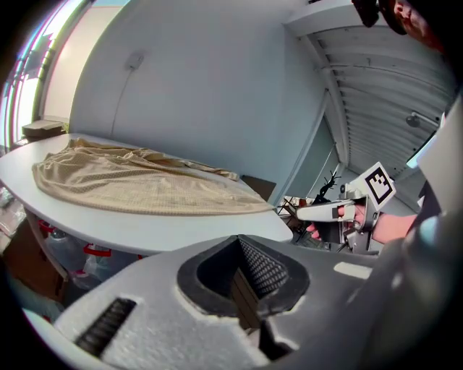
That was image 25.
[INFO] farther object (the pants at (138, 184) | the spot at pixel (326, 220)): pants at (138, 184)
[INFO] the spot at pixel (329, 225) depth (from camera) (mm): 154
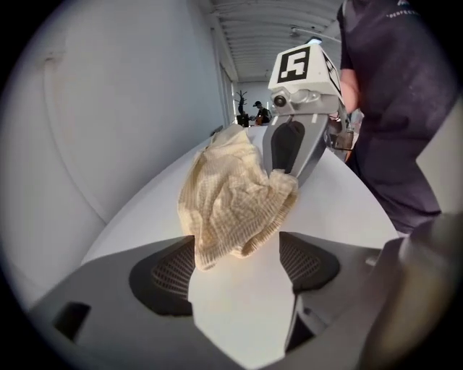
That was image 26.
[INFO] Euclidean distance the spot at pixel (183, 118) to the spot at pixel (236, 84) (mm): 4666
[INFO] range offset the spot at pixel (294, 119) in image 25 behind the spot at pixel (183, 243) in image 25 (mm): 908
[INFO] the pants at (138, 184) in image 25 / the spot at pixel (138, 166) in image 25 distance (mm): 130
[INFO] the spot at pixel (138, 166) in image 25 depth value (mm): 314
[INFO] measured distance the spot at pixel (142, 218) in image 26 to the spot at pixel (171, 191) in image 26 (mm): 90
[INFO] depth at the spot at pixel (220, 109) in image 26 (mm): 1486
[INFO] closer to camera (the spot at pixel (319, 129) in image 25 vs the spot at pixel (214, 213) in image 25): spot at pixel (214, 213) in image 25
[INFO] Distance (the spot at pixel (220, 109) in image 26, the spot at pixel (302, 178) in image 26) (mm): 1814
